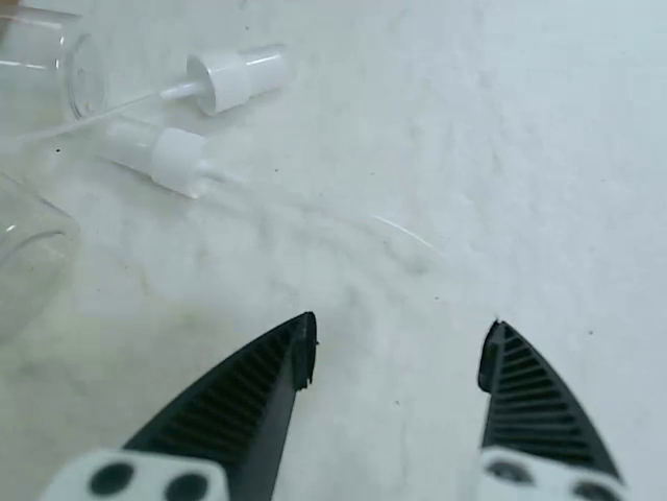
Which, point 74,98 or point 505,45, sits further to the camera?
point 505,45

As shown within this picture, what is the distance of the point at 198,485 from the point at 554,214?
0.18m

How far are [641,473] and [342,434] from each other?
0.10 meters

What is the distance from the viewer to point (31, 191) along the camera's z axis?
0.556 feet

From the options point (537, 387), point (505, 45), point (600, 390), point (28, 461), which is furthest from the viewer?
point (505, 45)

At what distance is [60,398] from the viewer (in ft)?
0.47

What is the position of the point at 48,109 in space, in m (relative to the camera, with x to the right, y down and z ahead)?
(-0.115, -0.055, 0.183)

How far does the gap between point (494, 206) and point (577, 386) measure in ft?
0.25

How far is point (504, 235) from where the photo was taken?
0.19 m

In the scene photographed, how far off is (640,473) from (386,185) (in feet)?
0.45

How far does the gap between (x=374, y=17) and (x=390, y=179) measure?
0.09 m

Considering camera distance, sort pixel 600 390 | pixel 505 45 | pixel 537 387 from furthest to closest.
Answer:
pixel 505 45
pixel 600 390
pixel 537 387

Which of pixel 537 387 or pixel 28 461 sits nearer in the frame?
pixel 537 387

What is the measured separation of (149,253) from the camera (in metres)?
0.17

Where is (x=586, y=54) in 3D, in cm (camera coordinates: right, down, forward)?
(12.5, -10.1, 24.4)

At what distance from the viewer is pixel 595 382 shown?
0.17 meters

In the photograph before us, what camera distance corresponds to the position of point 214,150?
0.19 meters

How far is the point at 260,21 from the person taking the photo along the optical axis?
0.716ft

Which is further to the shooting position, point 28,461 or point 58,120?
point 58,120

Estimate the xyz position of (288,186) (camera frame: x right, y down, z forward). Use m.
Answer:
(-0.022, -0.026, 0.186)

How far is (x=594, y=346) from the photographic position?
0.588 ft

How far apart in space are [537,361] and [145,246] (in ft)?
0.43

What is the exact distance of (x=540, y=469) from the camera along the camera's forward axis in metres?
0.07
